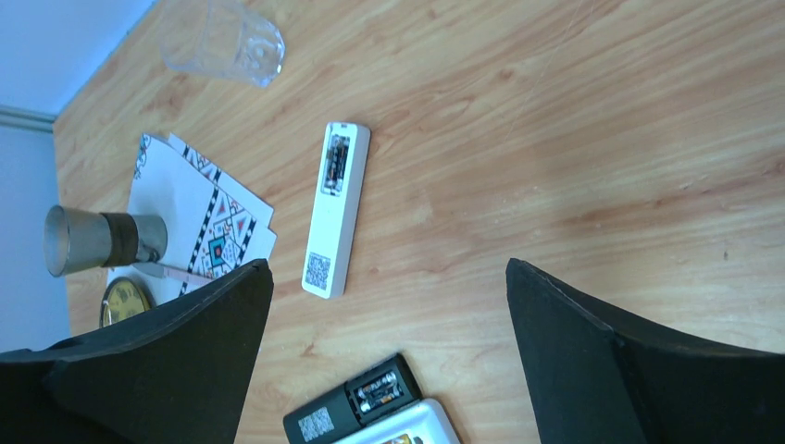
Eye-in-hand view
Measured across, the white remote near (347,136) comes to 3.9 cm.
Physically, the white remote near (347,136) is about 14.9 cm in length.
